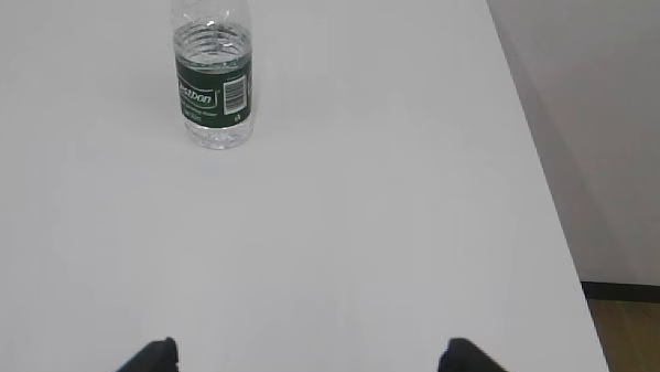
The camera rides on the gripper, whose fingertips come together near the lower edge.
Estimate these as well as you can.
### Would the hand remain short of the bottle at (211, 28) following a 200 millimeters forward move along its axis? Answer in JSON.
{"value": true}

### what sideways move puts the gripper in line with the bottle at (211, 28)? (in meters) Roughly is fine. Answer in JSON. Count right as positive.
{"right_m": -0.06}

